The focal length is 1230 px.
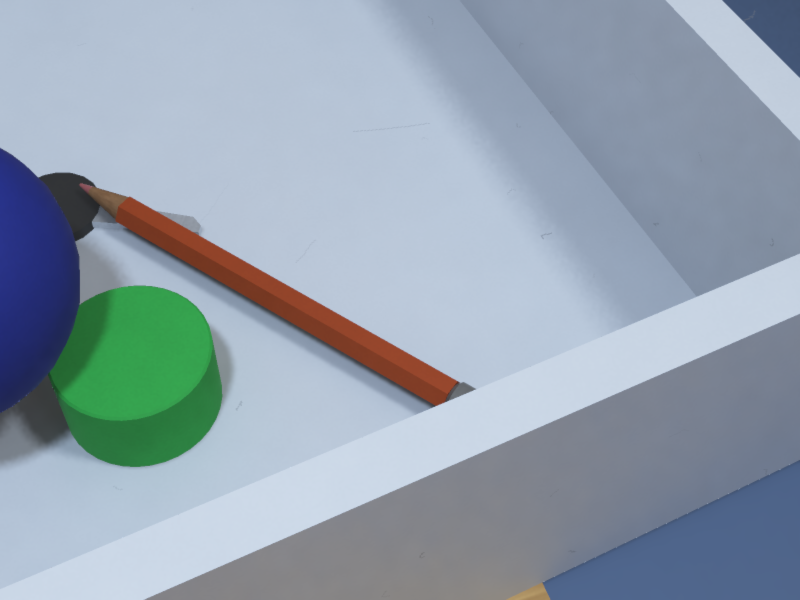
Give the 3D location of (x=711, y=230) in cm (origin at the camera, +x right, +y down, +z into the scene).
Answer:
(7.9, -1.8, 31.2)

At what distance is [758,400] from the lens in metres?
0.261

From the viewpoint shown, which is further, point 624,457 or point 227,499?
point 624,457

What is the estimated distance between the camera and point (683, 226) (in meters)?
0.324

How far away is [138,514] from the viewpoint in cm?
29.1

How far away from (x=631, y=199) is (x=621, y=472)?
0.363ft

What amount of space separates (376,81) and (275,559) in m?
0.202

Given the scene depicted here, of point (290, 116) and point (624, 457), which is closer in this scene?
point (624, 457)

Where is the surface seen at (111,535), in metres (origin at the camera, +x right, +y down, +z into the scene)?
(-0.067, 0.055, 0.287)

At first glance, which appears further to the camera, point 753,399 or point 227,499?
point 753,399

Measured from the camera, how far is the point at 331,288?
332 mm

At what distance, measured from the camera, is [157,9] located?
400 millimetres

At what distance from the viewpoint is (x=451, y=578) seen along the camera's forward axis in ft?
0.841

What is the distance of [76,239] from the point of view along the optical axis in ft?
1.118

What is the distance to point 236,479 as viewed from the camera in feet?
0.972

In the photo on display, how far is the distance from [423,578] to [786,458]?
103 mm

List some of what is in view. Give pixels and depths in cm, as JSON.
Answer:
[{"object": "pencil", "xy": [281, 299], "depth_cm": 31.6}]

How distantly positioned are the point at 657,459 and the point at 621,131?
11.0 centimetres
